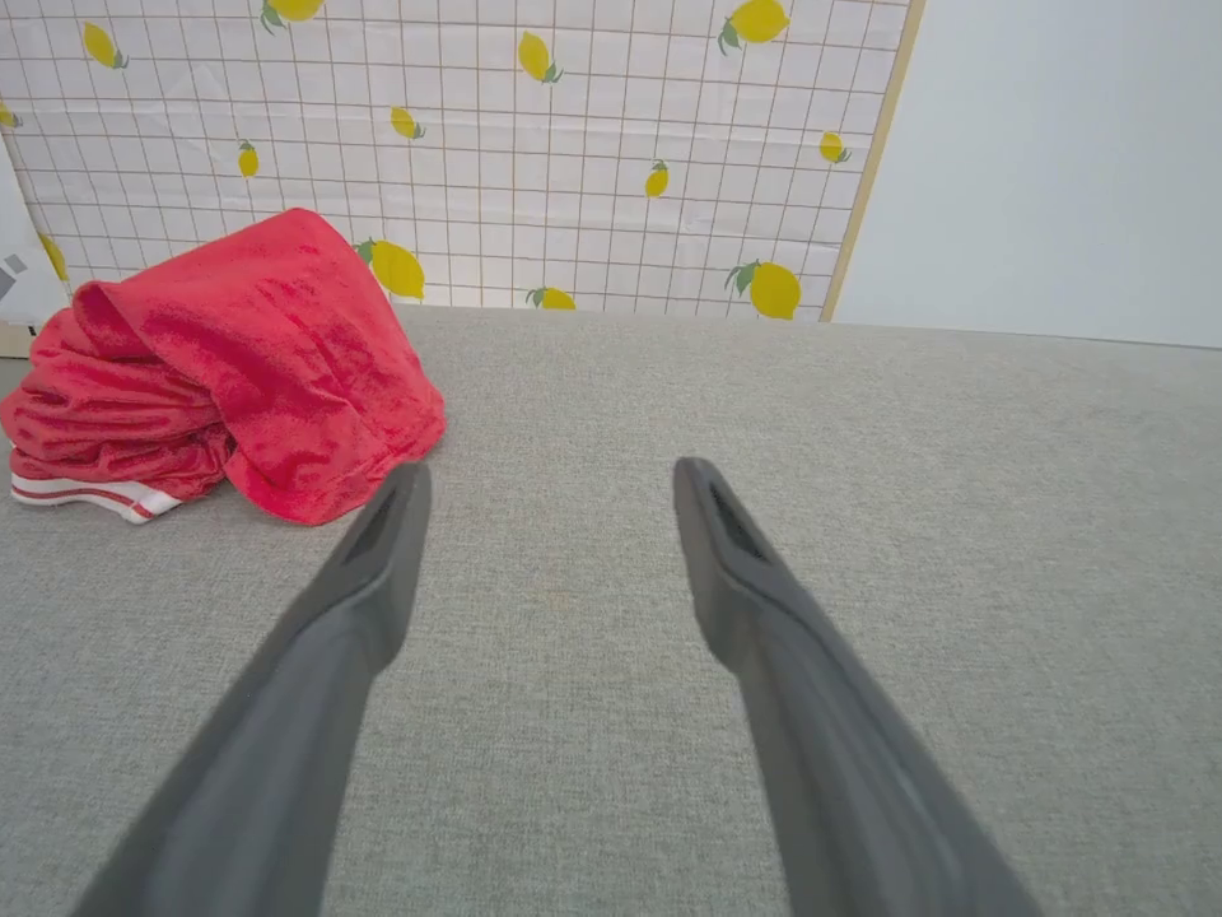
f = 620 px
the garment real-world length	6.9 inches
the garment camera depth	9.4 inches
